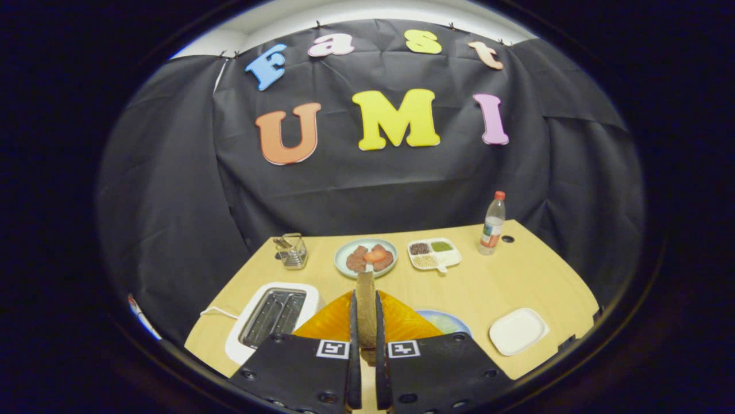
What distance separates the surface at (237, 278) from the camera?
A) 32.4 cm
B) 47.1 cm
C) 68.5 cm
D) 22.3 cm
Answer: B
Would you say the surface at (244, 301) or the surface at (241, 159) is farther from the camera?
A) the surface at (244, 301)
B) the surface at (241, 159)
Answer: B
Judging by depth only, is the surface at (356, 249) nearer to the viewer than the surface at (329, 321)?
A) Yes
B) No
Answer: B
